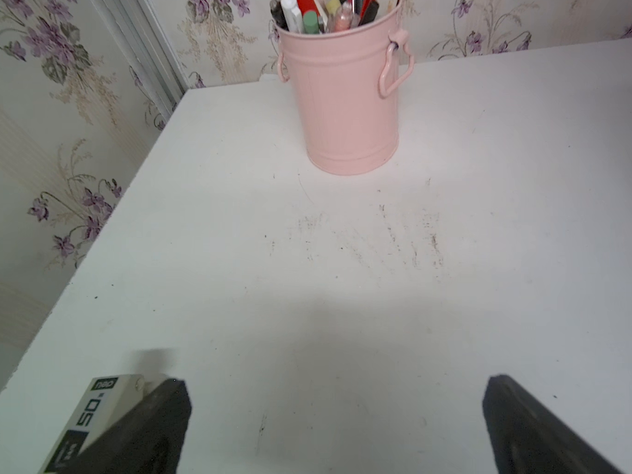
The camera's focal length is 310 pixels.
The Euclidean distance from the gripper fingertips to the pink cup is 18.9 centimetres.
